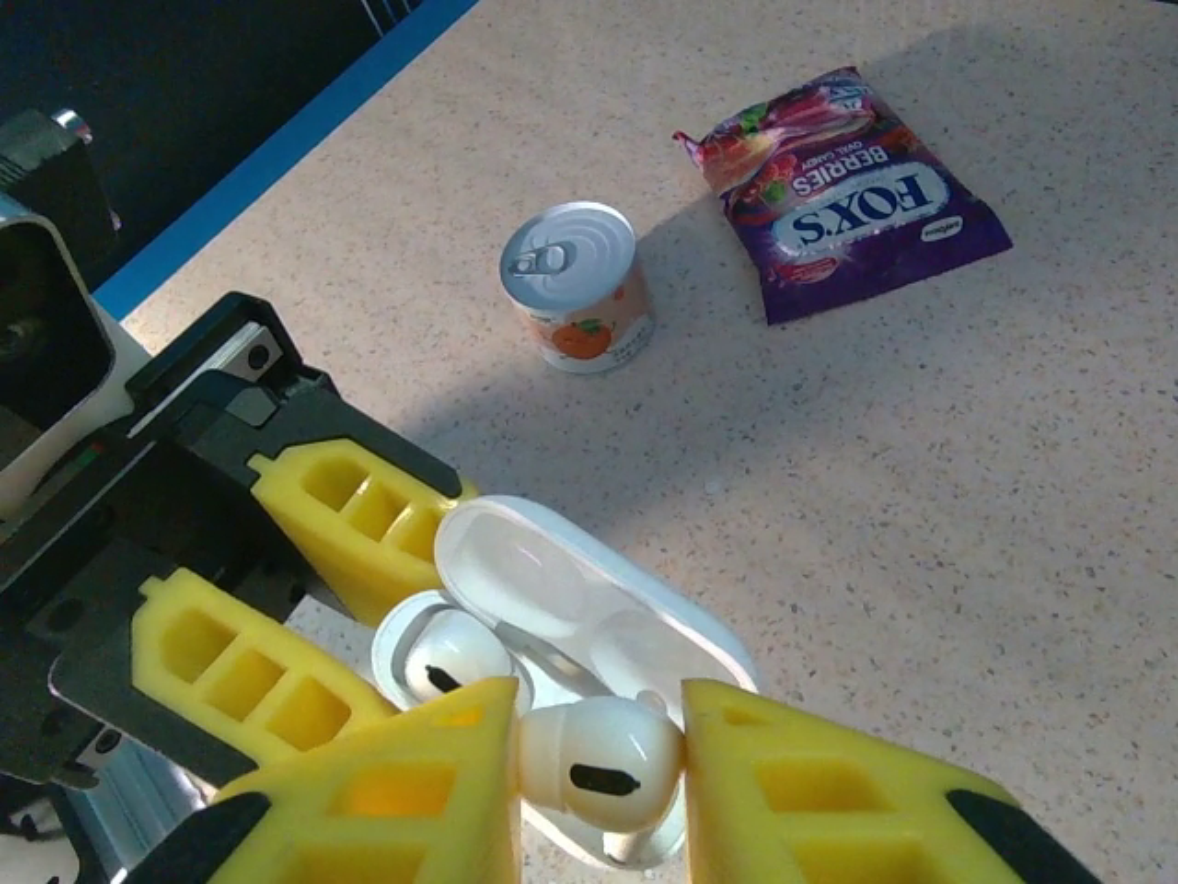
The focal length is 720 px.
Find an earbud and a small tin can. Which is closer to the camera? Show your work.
Earbud: pixel (599, 756), depth ≈ 8.0 cm
Small tin can: pixel (571, 271), depth ≈ 37.7 cm
Compare the depths: 8.0 < 37.7
Answer: earbud
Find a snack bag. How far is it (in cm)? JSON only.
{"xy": [843, 210], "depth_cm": 38.4}
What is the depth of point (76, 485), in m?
0.13
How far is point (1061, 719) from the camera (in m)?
0.28
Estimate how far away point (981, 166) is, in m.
0.42
